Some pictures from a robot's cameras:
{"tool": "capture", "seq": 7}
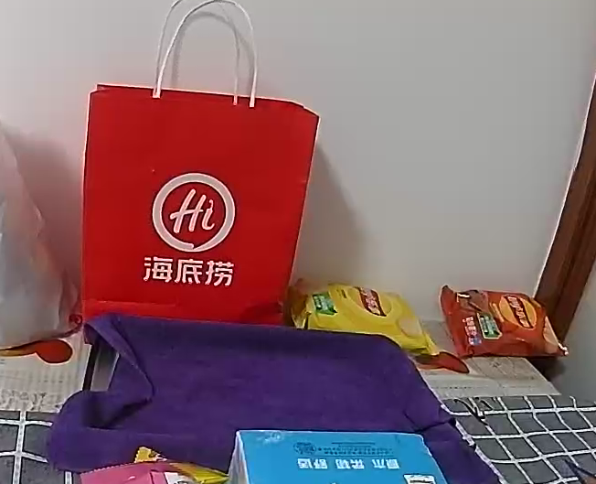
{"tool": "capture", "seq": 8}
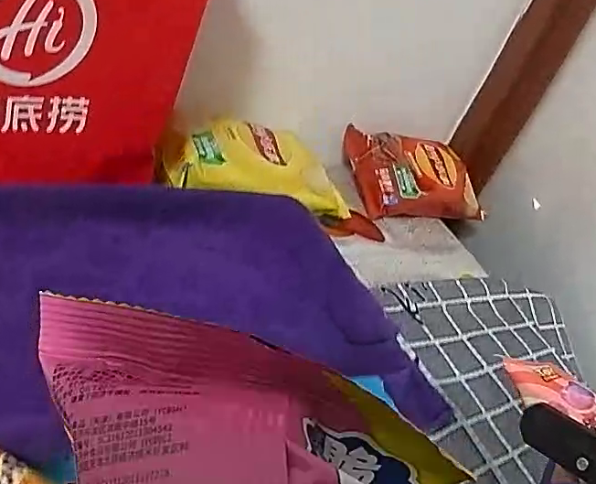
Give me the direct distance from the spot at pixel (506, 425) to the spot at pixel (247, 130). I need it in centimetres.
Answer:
36.0
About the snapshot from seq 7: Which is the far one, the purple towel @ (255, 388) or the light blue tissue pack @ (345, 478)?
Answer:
purple towel
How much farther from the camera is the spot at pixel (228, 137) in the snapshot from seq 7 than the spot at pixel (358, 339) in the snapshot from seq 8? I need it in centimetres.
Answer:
15.8
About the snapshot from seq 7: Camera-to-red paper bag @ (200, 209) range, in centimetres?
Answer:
57.5
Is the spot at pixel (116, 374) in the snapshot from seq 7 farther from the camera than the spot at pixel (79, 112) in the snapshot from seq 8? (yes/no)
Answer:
yes
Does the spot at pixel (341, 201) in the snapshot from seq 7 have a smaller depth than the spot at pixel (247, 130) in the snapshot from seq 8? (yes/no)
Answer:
no
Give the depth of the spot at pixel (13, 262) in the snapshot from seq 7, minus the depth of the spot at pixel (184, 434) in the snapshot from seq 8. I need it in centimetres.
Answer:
41.6
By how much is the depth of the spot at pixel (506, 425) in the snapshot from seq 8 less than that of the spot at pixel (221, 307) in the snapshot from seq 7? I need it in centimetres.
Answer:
18.9
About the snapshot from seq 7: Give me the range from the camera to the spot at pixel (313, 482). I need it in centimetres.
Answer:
35.9
